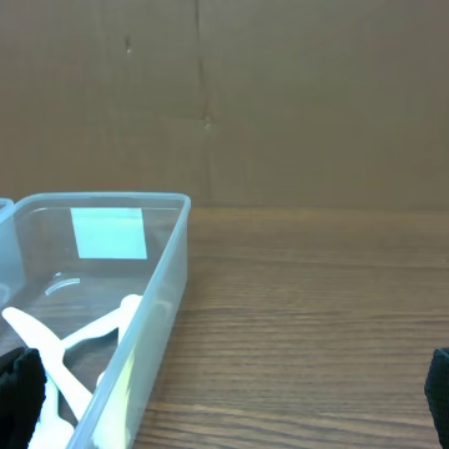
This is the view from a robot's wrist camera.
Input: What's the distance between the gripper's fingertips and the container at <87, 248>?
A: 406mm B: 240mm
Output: A
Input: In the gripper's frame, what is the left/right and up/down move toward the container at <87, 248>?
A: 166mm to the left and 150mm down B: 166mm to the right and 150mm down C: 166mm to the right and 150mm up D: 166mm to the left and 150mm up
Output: A
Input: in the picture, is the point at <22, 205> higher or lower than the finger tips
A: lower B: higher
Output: B
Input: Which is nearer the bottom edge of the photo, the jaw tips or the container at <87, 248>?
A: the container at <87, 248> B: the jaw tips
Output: B
